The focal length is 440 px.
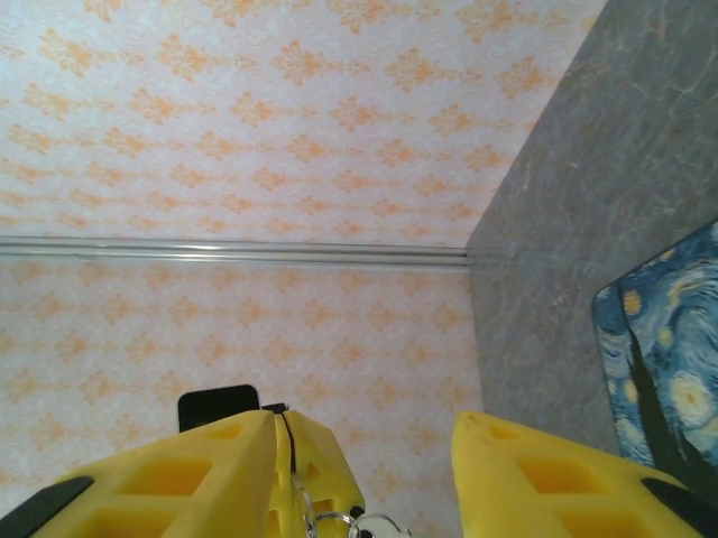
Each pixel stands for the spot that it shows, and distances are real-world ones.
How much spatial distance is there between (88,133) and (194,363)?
405mm

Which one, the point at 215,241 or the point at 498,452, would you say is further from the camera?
the point at 215,241

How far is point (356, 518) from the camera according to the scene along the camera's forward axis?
0.15 m

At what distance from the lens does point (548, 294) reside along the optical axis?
48.5cm

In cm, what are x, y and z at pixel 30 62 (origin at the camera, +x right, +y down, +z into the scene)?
(-36.3, -22.2, 47.4)

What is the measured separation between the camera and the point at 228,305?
2.686ft

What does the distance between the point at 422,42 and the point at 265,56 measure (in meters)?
0.17

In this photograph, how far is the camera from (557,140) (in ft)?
1.55

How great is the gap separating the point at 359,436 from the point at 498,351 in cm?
27.9

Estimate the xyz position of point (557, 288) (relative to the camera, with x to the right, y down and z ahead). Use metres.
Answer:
(0.206, 0.025, 0.465)

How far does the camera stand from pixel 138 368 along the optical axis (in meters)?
0.76

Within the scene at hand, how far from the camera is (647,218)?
0.33 m

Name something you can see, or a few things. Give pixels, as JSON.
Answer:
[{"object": "pale key", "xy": [376, 527]}]

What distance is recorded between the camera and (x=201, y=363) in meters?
0.77

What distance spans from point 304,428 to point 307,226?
66.9 centimetres

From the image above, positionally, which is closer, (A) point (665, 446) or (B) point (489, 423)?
(B) point (489, 423)

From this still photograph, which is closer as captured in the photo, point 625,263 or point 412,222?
point 625,263

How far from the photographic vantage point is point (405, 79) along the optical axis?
492 mm
